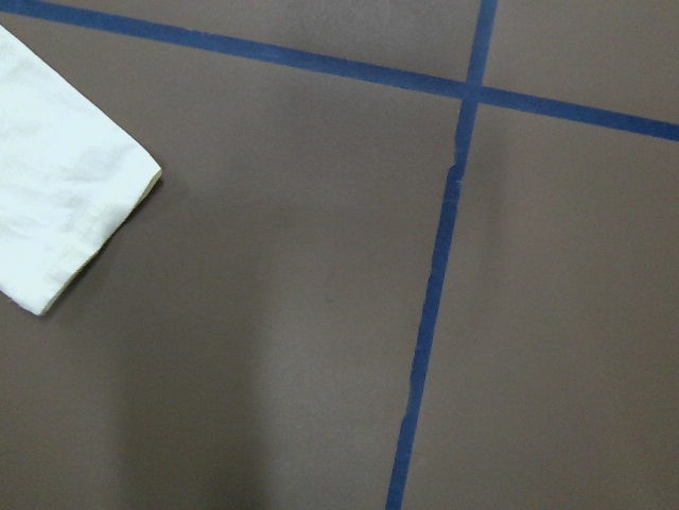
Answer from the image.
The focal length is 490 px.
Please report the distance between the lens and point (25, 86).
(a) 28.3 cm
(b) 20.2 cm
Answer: (a) 28.3 cm
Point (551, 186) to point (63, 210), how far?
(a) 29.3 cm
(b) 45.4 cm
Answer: (a) 29.3 cm
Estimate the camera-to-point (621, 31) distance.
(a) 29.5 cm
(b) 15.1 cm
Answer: (a) 29.5 cm
